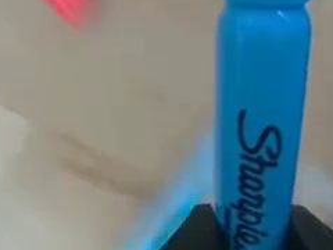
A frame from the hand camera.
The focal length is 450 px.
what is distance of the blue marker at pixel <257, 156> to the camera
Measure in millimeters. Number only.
80
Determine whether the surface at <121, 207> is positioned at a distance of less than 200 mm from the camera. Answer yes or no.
no
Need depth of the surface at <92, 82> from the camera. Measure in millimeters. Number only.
231
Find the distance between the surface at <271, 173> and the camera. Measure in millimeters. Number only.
81
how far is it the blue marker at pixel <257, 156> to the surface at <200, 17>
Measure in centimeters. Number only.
15.2
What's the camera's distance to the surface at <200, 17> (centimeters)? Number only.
22.1
